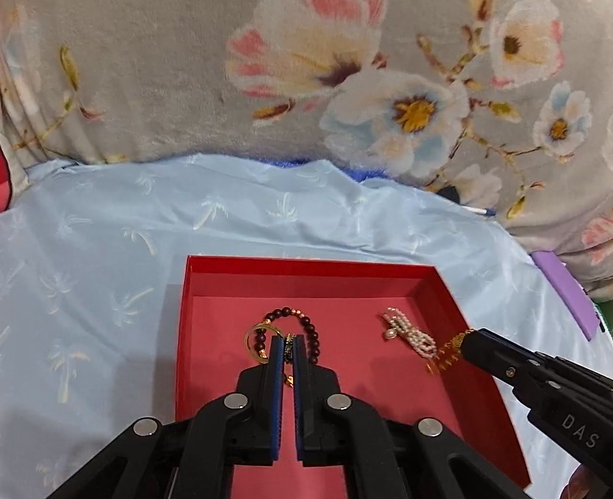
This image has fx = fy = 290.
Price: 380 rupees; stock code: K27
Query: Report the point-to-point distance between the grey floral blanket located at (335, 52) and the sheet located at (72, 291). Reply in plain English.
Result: Taking depth into account, the grey floral blanket located at (335, 52) and the sheet located at (72, 291) are 15.2 inches apart.
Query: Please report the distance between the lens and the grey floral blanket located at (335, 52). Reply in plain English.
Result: The grey floral blanket located at (335, 52) lies at roughly 11.8 inches from the camera.
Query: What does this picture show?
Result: A black gripper reaches over a red tray holding a few pieces of jewellery, set on a light blue cloth in front of a floral blanket.
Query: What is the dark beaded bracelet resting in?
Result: The dark beaded bracelet is in the red tray.
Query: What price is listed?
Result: 380 rupees
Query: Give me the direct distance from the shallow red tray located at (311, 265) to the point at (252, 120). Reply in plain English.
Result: The Euclidean distance from the shallow red tray located at (311, 265) to the point at (252, 120) measures 9.3 inches.
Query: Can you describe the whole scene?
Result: A shallow red tray with beaded and gold-coloured jewellery sits on a light blue cloth with a palm tree pattern. Behind it is a greyish blanket printed with large flowers, and a purple object lies off to the right. Black gripper parts reach in from the bottom and right of the view.
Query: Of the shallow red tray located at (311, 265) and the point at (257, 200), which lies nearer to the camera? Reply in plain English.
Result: Between the point at (257, 200) and the shallow red tray located at (311, 265), the nearer to the camera turns out to be the shallow red tray located at (311, 265).
